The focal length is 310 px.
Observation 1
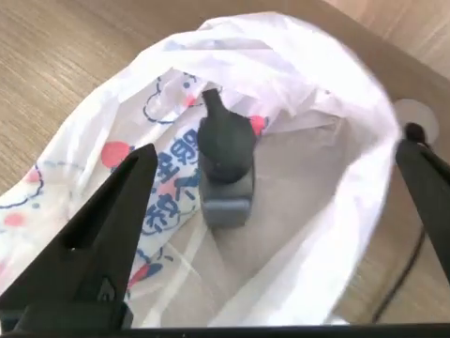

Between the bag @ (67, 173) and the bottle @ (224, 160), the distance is 17.2 cm.
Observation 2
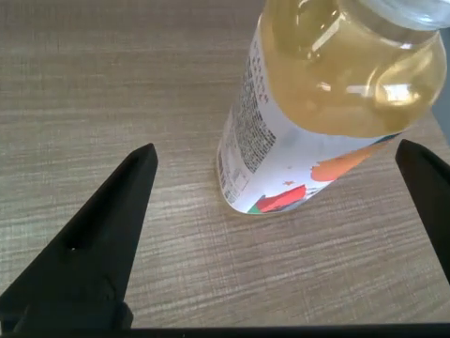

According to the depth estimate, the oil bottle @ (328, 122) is 9.4 cm from the camera.
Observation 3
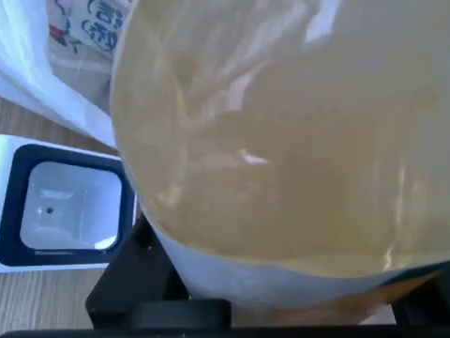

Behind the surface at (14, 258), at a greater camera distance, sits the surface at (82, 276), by 8.4 cm.
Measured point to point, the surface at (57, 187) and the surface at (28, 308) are 10.9 cm apart.
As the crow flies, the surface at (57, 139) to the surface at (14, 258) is 12.6 cm.
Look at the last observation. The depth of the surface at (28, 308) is 26.9 cm.
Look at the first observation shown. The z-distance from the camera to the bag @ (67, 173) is 27.1 cm.
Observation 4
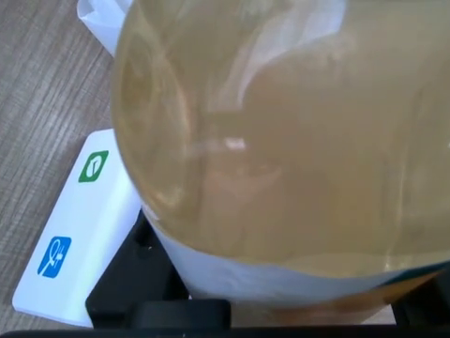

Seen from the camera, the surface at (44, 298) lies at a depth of 13.7 cm.
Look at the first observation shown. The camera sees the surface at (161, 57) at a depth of 25.2 cm.
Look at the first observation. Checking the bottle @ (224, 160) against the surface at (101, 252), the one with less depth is the surface at (101, 252).
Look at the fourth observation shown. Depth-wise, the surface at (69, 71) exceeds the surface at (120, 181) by 3.6 cm.
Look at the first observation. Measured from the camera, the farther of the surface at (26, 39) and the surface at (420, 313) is the surface at (26, 39).
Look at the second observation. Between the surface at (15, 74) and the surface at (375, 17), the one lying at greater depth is the surface at (15, 74).
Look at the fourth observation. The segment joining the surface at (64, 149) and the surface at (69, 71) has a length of 4.7 cm.
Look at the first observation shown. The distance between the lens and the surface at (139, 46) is 33.4 cm.
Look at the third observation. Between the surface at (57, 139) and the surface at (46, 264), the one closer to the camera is the surface at (46, 264).
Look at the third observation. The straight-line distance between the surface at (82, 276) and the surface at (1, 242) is 10.2 cm.
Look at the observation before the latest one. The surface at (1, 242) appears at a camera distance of 21.5 cm.
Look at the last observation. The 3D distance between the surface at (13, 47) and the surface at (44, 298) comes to 12.6 cm.
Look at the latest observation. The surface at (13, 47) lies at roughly 16.8 cm from the camera.
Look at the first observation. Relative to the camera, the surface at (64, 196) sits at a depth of 26.8 cm.
